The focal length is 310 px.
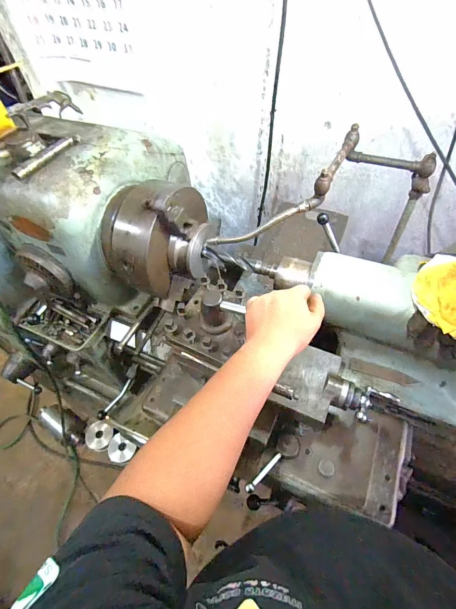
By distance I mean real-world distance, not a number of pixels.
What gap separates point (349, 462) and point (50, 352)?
33.06 inches

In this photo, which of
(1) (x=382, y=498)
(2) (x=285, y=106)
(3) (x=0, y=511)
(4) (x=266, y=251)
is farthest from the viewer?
(3) (x=0, y=511)

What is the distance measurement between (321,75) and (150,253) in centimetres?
74.5

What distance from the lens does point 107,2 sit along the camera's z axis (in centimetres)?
93.7

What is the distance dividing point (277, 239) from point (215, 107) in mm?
594

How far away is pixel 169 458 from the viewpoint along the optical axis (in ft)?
1.09

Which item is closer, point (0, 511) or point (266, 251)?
point (266, 251)

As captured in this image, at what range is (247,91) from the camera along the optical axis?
100.3cm

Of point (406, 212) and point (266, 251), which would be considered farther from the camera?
point (266, 251)

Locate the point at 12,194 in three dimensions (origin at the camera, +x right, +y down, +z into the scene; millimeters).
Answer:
(-438, -223, 622)

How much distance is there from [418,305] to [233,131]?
3.080ft

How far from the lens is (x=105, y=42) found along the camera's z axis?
1030mm

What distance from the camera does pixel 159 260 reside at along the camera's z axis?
0.66m

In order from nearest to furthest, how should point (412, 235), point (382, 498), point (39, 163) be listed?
point (382, 498)
point (39, 163)
point (412, 235)

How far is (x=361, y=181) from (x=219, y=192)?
58.1 centimetres

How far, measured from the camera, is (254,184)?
1.25 metres

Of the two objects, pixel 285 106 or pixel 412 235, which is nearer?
pixel 285 106

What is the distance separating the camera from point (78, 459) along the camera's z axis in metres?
1.30

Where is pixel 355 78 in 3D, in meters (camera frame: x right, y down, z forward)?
(0.353, -0.626, 0.848)

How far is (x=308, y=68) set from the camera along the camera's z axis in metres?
0.87

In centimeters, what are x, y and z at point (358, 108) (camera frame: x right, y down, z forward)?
(38.4, -57.4, 89.7)

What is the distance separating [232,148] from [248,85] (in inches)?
8.89

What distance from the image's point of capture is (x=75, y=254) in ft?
2.23
